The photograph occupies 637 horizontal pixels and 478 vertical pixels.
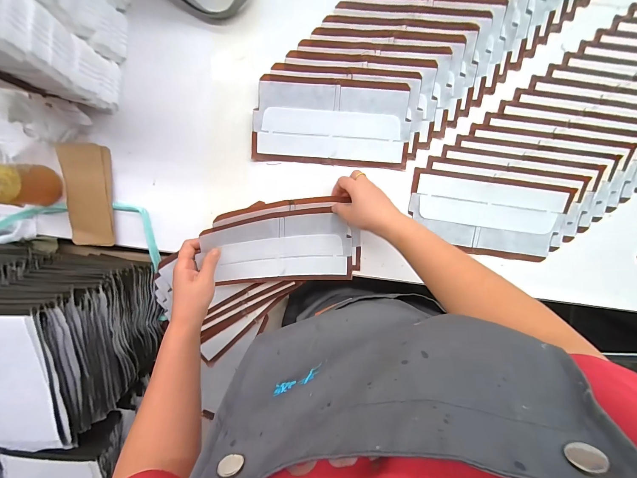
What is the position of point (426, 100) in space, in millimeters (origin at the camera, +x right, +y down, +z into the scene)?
(166, -213, 425)

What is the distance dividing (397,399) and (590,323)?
1.291 meters

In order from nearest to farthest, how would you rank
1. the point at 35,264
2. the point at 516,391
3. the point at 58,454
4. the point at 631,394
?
the point at 516,391 → the point at 631,394 → the point at 58,454 → the point at 35,264

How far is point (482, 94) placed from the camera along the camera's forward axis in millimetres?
426

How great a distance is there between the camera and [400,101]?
1.393 ft

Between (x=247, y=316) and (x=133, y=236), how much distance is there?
24.9 cm

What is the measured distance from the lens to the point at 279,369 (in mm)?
223

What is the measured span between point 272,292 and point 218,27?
43.6 cm

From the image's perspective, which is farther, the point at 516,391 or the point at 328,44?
the point at 328,44

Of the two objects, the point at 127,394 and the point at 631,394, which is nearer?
the point at 631,394

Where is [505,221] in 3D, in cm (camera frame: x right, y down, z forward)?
(30.9, -2.8, 45.5)

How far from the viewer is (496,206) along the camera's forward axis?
1.472 ft

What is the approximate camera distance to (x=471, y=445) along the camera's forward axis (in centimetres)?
12.4

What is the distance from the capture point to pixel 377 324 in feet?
0.839

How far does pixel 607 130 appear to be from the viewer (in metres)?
0.424

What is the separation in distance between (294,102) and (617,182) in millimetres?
529

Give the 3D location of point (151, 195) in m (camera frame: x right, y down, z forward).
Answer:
(-0.280, -0.073, 0.465)

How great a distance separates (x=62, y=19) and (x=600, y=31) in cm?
73.1

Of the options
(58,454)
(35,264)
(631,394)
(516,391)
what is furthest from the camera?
(35,264)

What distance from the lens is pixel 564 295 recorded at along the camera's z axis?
540 mm

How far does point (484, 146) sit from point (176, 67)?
19.74 inches

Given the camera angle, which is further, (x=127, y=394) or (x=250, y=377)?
(x=127, y=394)

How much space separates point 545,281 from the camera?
56.6cm
